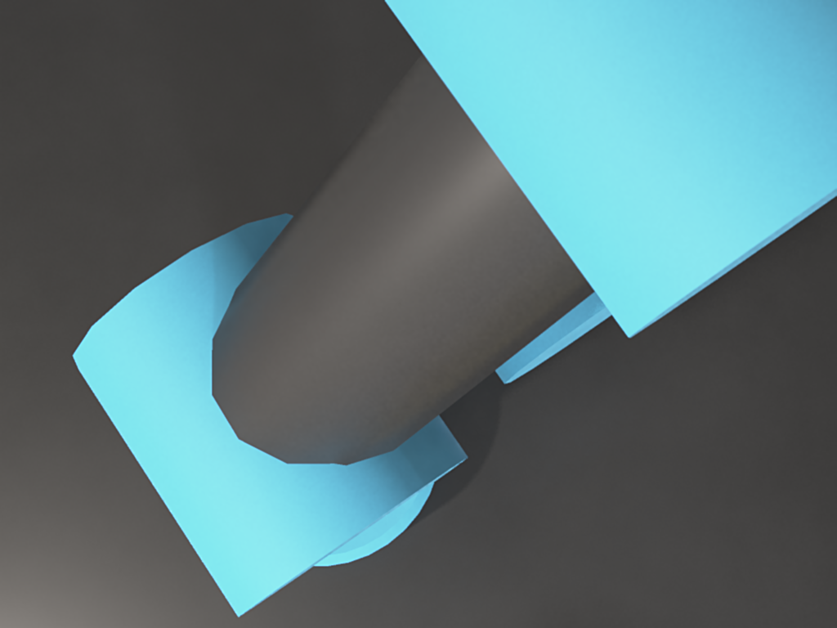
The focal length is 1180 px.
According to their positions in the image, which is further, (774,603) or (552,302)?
(774,603)

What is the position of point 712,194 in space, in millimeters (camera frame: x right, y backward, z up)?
(41, -165, 17)

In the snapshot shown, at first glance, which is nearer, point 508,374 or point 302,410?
point 302,410

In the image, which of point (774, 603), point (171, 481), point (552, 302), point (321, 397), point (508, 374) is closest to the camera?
point (552, 302)

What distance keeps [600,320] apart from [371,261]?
7.20 inches

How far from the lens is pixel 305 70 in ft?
1.728

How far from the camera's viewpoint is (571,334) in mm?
365

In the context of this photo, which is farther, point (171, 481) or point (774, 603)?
point (774, 603)

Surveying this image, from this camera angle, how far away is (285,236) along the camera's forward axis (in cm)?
26.5

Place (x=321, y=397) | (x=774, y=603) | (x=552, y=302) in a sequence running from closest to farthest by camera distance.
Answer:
(x=552, y=302), (x=321, y=397), (x=774, y=603)

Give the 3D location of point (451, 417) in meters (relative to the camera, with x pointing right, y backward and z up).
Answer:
(0.014, -0.502, -0.044)

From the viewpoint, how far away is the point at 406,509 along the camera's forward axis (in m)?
0.462

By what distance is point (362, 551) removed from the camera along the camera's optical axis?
0.461m

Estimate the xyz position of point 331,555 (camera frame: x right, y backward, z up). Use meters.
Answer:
(-0.034, -0.459, -0.094)

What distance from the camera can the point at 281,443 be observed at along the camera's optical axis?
11.03 inches

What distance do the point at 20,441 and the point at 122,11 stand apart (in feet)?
0.646

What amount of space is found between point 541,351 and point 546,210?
0.533 ft

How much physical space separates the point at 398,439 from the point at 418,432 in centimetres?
1.9

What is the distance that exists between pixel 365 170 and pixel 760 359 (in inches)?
12.67

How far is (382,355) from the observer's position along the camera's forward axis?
0.801 ft

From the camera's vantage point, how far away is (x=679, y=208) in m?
0.169

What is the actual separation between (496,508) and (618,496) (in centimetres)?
5.2

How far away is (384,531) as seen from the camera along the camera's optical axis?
1.510 feet
